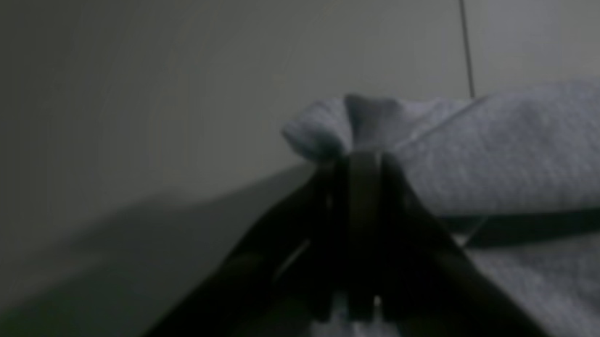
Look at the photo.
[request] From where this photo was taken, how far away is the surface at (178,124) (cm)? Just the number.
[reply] 16.3
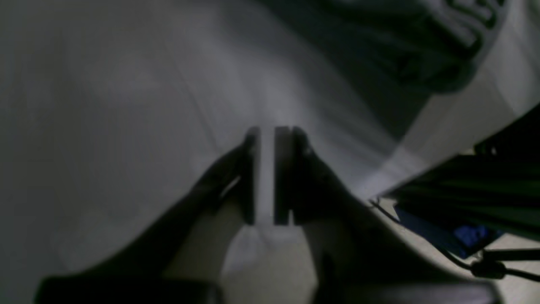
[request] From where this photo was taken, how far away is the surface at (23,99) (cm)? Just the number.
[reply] 16.7
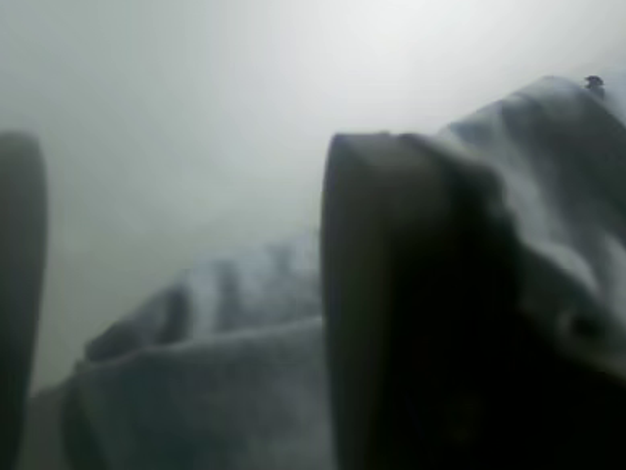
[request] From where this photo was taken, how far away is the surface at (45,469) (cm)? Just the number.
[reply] 23.7
